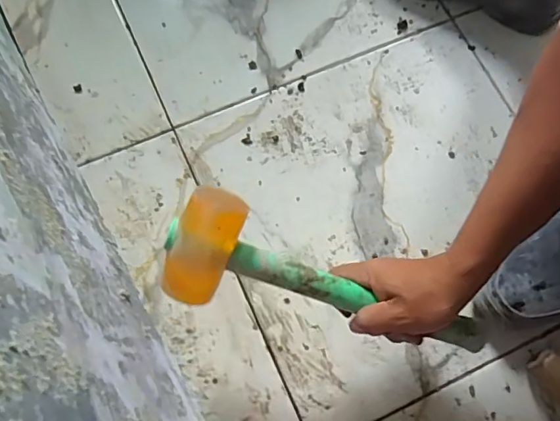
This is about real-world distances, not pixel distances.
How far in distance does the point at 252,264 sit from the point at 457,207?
0.294 m

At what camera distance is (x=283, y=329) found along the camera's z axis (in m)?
0.537

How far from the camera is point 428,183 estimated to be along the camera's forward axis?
1.931 feet

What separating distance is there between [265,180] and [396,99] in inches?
7.86

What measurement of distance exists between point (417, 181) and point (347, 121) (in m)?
0.114

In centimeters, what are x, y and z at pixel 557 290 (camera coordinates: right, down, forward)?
(29.3, 8.4, 51.3)

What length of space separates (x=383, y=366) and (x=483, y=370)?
0.363 feet

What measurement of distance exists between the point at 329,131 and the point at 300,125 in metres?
0.036

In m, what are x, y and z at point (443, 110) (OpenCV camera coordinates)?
(0.207, -0.127, 0.616)

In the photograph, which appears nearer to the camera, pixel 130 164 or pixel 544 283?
pixel 544 283

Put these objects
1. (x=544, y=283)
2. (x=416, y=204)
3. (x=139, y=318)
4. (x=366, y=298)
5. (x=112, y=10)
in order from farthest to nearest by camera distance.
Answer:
(x=112, y=10), (x=416, y=204), (x=544, y=283), (x=366, y=298), (x=139, y=318)

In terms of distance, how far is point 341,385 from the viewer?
0.524m

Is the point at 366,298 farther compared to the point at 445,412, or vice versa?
the point at 445,412

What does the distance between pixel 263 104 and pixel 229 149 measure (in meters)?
0.073

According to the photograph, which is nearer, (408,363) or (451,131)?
(408,363)

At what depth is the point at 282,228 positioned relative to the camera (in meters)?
0.567

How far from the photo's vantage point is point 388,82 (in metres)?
0.627

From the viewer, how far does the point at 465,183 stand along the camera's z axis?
593 mm

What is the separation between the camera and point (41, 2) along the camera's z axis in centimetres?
64.9

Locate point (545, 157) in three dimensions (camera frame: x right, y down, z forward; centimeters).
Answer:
(20.2, -4.0, 37.0)

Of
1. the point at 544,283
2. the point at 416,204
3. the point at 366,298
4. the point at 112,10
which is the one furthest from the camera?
the point at 112,10

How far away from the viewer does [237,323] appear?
0.533m

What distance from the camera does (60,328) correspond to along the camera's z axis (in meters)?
0.226
